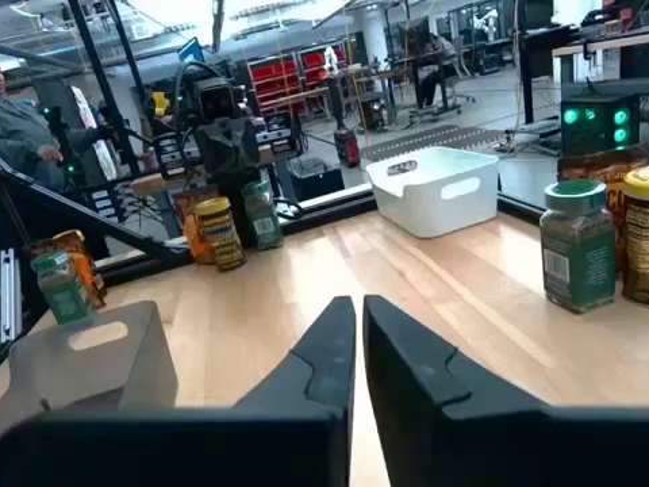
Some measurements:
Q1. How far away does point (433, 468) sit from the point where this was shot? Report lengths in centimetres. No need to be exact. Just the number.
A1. 6

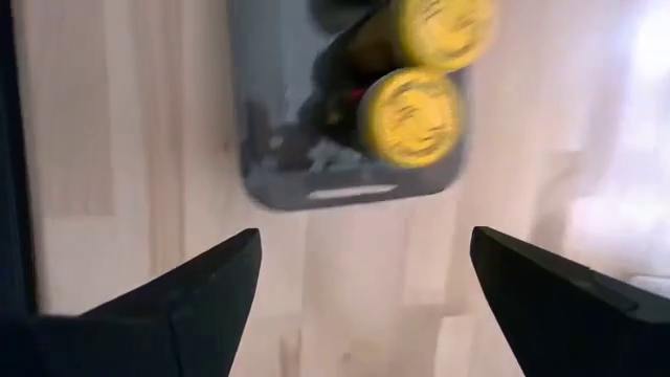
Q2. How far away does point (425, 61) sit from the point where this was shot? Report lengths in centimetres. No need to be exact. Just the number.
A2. 16

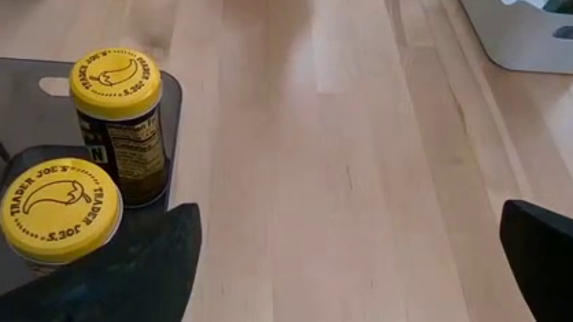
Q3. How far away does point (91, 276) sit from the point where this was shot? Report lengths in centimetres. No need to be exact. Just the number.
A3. 7

